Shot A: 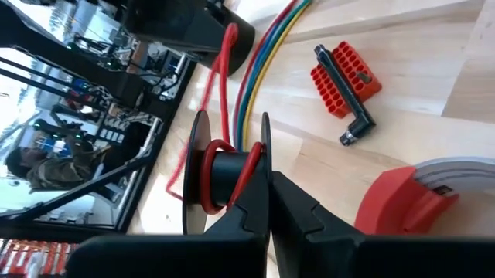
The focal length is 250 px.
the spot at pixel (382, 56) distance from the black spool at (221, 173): 18.7 centimeters.
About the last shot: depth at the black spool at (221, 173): 11.7 centimeters.
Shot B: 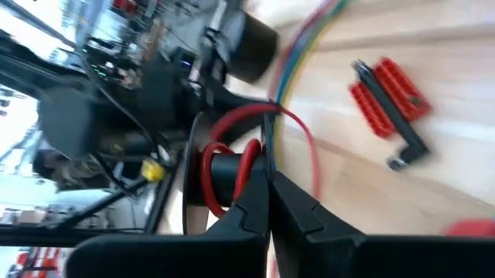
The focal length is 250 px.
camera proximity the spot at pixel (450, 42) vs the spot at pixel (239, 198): The spot at pixel (239, 198).
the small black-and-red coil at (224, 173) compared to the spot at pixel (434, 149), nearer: The small black-and-red coil at (224, 173).
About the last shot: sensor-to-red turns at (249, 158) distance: 11.5 centimeters.
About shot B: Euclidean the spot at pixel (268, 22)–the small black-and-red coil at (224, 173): 43.0 centimeters.
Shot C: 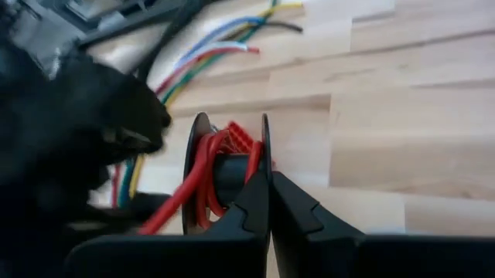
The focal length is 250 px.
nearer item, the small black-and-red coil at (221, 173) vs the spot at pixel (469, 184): The small black-and-red coil at (221, 173).
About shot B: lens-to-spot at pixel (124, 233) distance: 65.6 centimeters.
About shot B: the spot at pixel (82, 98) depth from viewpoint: 22.9 centimeters.
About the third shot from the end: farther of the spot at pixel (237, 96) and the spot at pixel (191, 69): The spot at pixel (191, 69).
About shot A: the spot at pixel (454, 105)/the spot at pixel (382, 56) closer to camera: The spot at pixel (454, 105).
